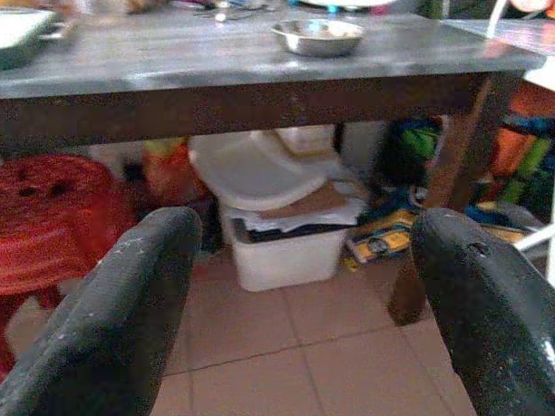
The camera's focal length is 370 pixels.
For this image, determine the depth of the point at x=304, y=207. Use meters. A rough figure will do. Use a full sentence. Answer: The estimated depth of the point at x=304, y=207 from the camera is 0.95 meters.
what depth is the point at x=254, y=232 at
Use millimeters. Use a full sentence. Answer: From where the picture was taken, the point at x=254, y=232 is about 916 millimeters away.
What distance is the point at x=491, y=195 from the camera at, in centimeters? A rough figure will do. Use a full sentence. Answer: Seen from the camera, the point at x=491, y=195 lies at a depth of 113 centimeters.
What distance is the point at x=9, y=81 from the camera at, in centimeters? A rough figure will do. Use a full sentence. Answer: The z-distance from the camera to the point at x=9, y=81 is 39 centimeters.
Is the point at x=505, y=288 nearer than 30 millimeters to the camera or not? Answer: No.
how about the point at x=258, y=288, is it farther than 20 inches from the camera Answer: Yes.
